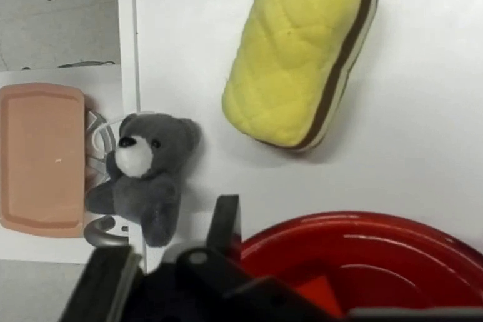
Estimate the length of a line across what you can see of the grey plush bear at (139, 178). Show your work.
True span ≈ 5.5 cm
Opposite edges: (128, 220), (158, 113)
Span in the image = √((158 - 128)² + (220 - 113)²) = 111 px
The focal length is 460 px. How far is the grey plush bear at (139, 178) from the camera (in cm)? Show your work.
Depth = focal length × true span / span in the image = 460 × 5.5 / 111 = 22.8 cm
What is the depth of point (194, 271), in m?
0.110
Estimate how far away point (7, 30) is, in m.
1.187
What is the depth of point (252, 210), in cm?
24.4
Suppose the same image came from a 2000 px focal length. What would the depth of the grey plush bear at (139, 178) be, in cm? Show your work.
Depth = focal length × true span / span in the image = 2000 × 5.5 / 111 = 99.1 cm
